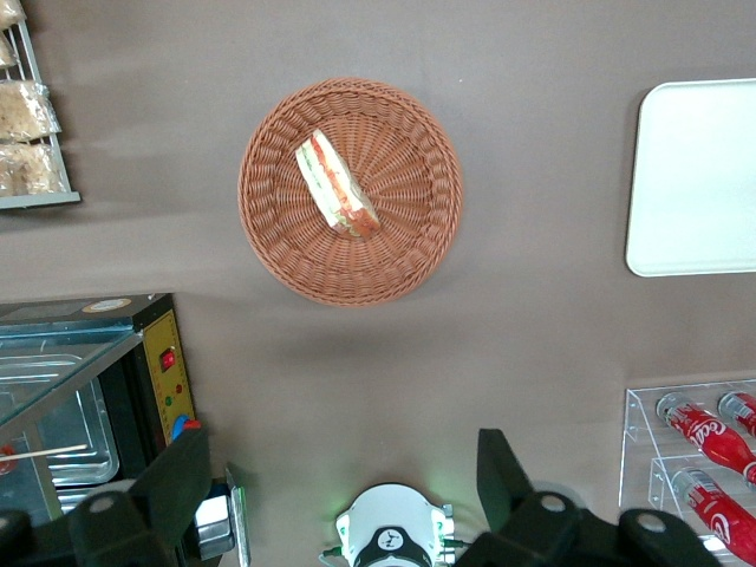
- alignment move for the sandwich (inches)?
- 1.5 inches to the left, 4.3 inches up
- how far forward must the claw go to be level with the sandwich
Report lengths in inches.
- 15.9 inches
